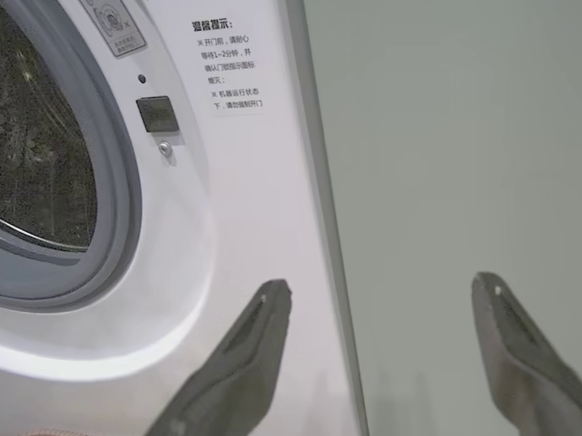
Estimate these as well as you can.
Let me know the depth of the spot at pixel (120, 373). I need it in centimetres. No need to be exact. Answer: 43 cm.
